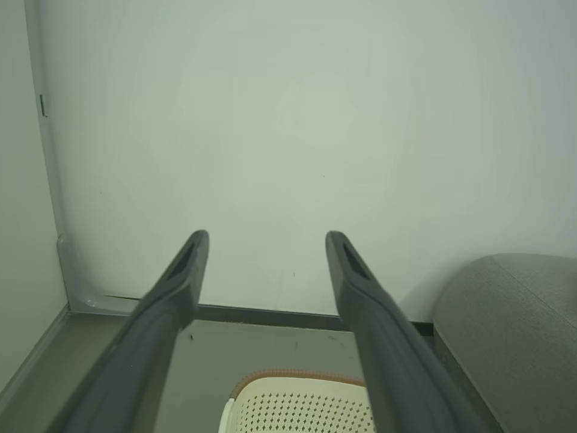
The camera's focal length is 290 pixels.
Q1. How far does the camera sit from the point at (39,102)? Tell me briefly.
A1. Roughly 46.0 centimeters.

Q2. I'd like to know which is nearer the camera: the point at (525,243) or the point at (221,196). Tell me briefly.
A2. Should be the point at (221,196).

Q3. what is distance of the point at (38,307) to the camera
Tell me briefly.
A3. Looks like 51.3 centimeters.

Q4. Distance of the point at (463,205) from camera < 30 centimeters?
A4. No.

